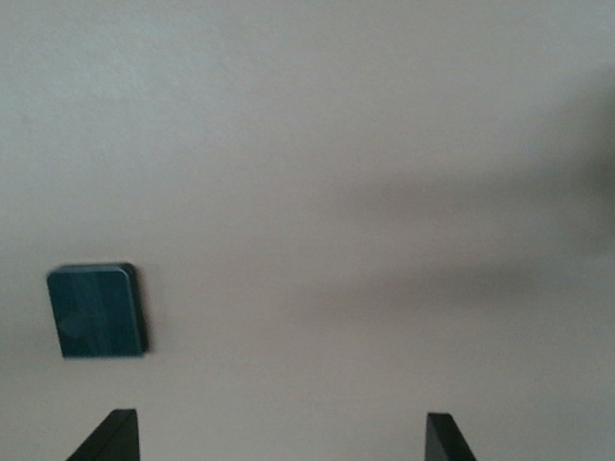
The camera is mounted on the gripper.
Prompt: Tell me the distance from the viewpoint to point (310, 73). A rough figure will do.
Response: About 0.37 m.

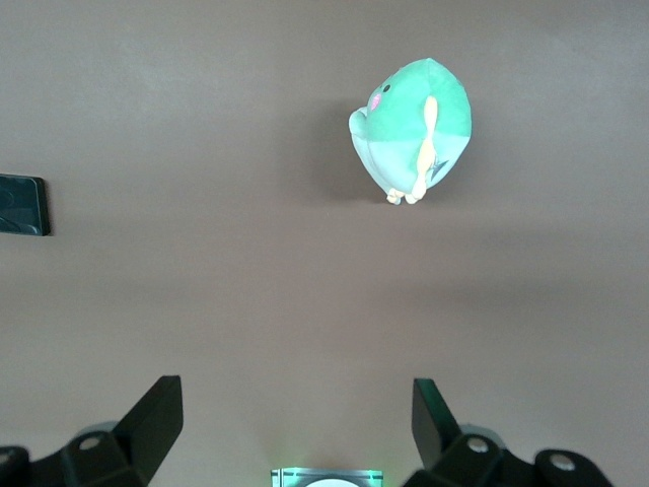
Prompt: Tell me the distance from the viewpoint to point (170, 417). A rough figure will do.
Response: About 0.14 m.

